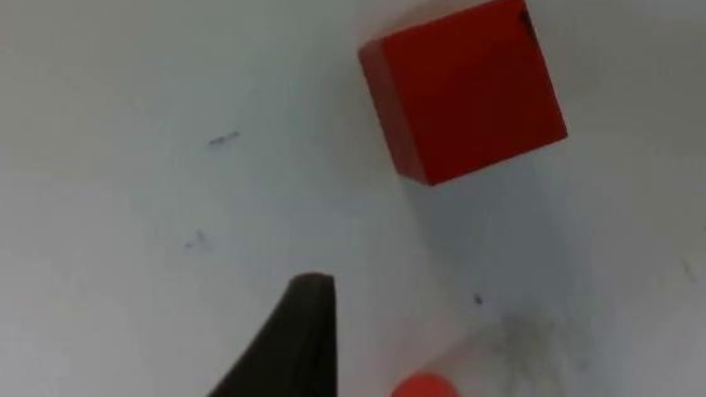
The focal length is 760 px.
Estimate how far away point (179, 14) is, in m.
0.270
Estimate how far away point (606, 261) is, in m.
0.299
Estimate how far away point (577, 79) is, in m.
0.296
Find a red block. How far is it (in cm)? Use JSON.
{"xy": [460, 83], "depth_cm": 23.8}
